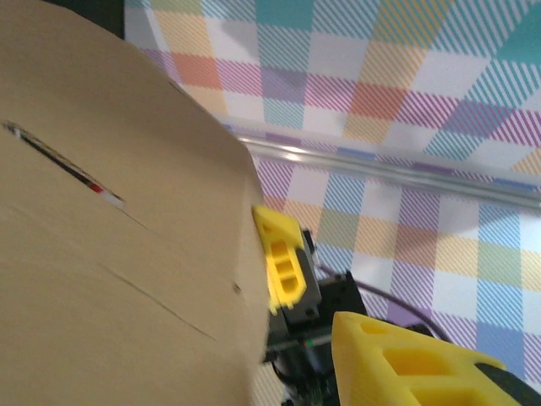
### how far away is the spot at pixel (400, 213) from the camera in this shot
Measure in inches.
Close to 30.3 in.

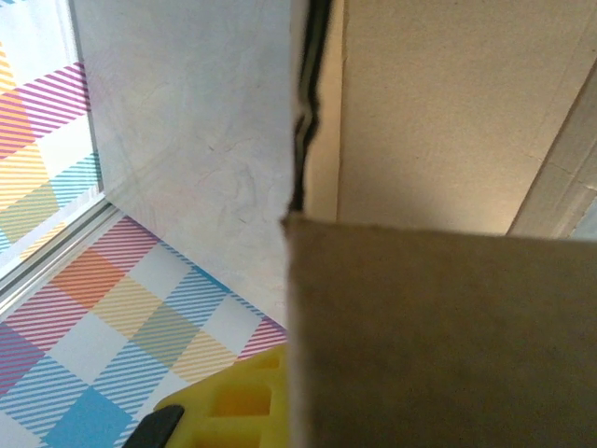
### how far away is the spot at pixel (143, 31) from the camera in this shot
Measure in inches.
Close to 14.0 in.

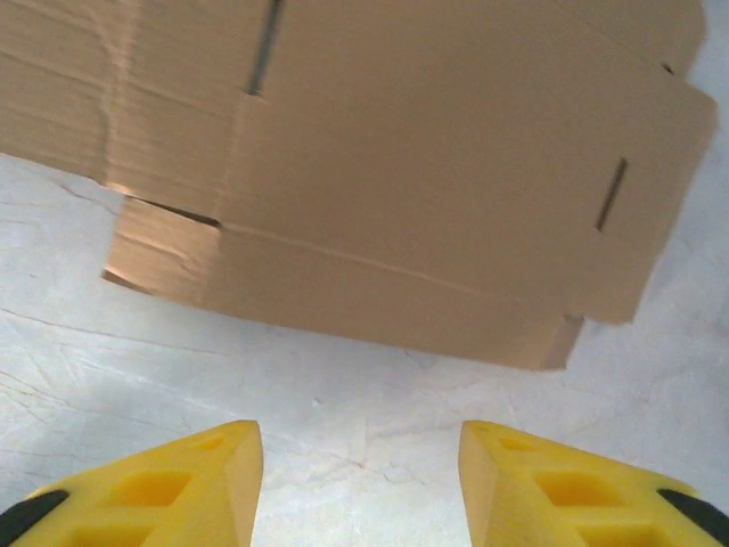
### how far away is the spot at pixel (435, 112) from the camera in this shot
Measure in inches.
Close to 7.8 in.

